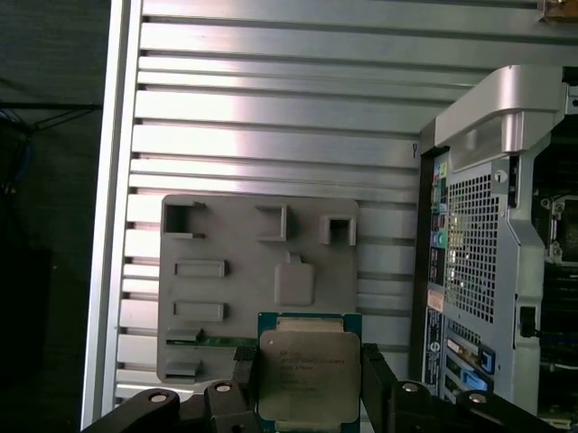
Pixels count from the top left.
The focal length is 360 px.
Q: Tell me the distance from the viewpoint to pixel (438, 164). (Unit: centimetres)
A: 37.1
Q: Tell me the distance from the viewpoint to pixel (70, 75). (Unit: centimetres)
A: 129.2
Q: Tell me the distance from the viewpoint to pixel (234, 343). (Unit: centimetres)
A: 38.1
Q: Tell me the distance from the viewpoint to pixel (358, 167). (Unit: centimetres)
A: 40.4
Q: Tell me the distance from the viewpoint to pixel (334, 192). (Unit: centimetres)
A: 40.3
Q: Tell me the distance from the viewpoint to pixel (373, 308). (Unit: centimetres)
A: 39.9
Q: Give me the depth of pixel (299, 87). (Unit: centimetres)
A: 40.7
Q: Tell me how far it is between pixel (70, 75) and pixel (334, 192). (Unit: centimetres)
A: 132.2
